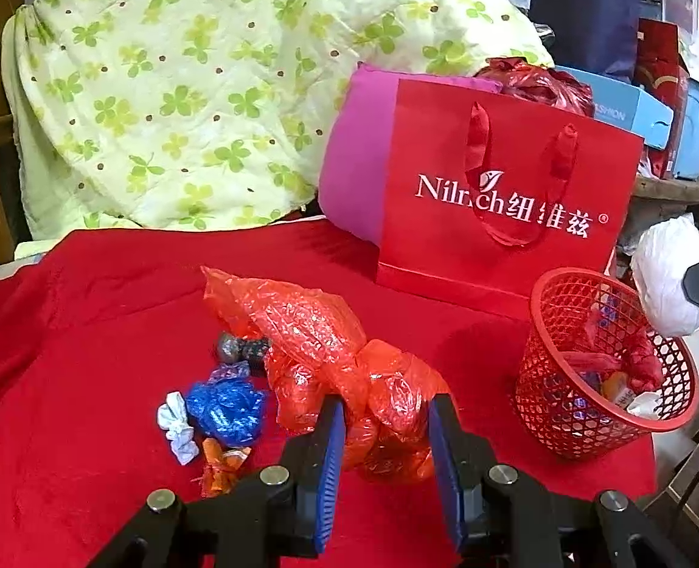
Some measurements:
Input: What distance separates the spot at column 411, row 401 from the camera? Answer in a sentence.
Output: Relative to the camera, the spot at column 411, row 401 sits at a depth of 11.8 cm.
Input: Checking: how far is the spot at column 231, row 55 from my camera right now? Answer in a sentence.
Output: Looking through the camera, the spot at column 231, row 55 is about 88.2 cm away.
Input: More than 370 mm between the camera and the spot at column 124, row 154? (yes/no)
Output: Yes.
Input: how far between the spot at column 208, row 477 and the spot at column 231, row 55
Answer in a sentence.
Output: The vector from the spot at column 208, row 477 to the spot at column 231, row 55 has a length of 103.2 cm.
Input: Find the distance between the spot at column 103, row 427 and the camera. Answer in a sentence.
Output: The spot at column 103, row 427 is at a depth of 37.1 cm.
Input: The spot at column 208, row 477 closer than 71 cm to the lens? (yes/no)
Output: Yes.
